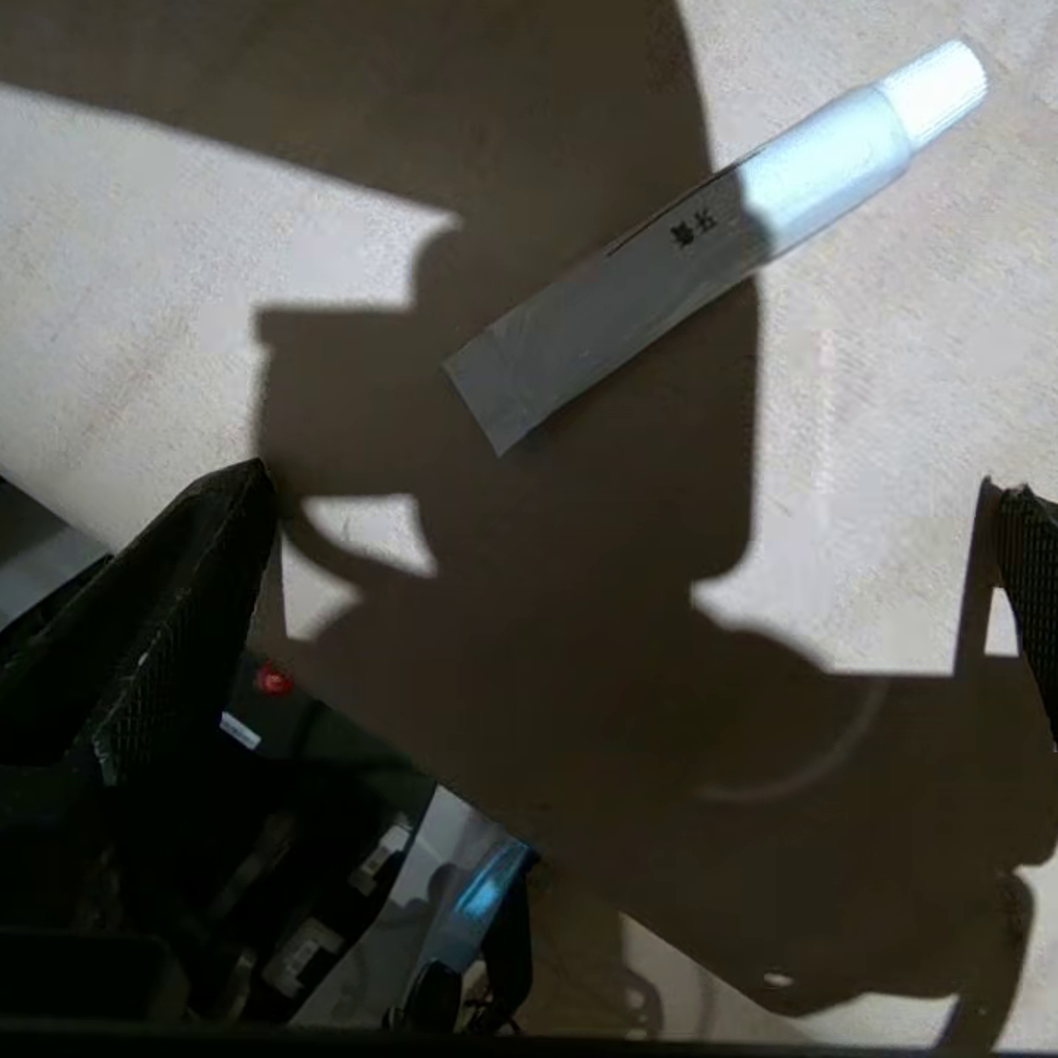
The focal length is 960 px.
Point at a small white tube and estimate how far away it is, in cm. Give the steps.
Location: (714, 237)
Edges: (468, 409), (976, 56)
Size in the image = √((976 - 468)² + (409 - 56)²) = 619 px
Actual size ≈ 7.7 cm
Distance = focal length × actual size / size in the image = 960 × 7.7 / 619 = 11.9 cm
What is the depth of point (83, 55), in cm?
12.3
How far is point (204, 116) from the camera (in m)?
0.124
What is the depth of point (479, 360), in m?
0.125
